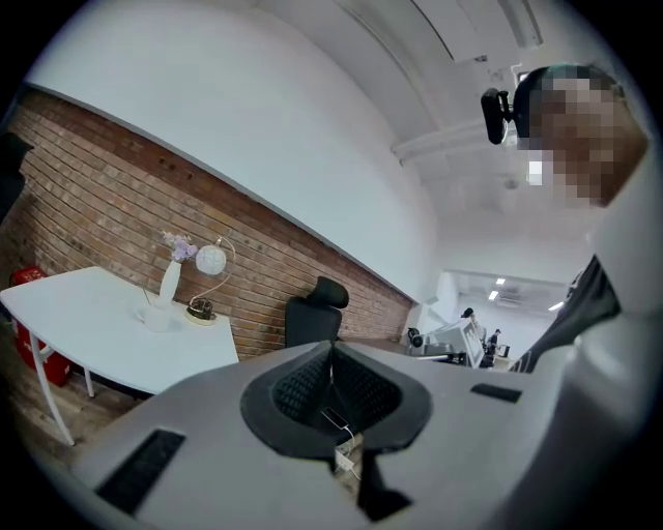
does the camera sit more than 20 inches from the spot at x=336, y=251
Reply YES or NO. YES.
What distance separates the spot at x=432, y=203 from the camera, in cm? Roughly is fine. About 239 centimeters.
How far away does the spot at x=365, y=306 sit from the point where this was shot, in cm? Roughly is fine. About 161 centimeters.
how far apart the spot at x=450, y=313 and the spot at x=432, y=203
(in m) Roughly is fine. About 4.30 meters.
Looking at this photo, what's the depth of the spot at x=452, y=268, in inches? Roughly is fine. About 88 inches.
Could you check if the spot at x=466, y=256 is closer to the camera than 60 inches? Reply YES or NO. NO.
